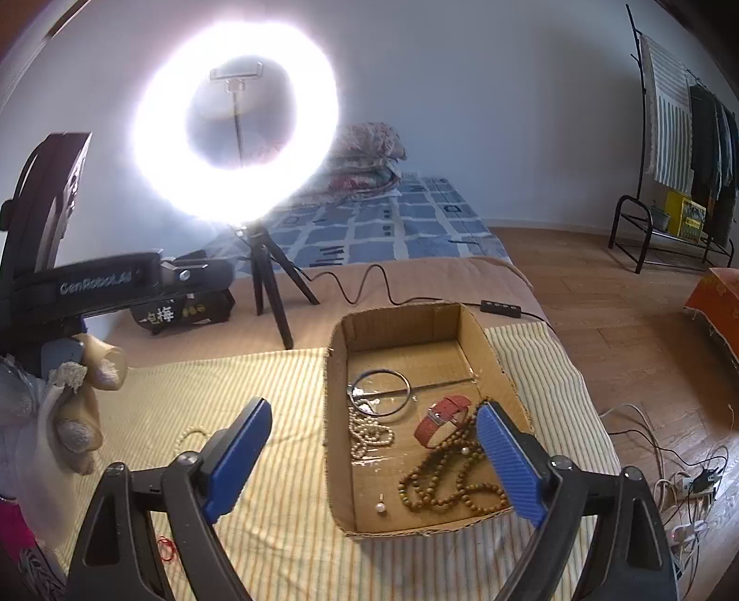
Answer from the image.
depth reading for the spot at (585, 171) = 128.8 cm
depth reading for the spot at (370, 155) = 99.6 cm
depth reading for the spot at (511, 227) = 159.9 cm
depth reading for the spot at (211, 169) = 32.0 cm
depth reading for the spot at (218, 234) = 109.6 cm
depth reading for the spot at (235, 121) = 29.0 cm
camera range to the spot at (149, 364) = 41.3 cm
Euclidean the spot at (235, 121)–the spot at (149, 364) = 44.2 cm
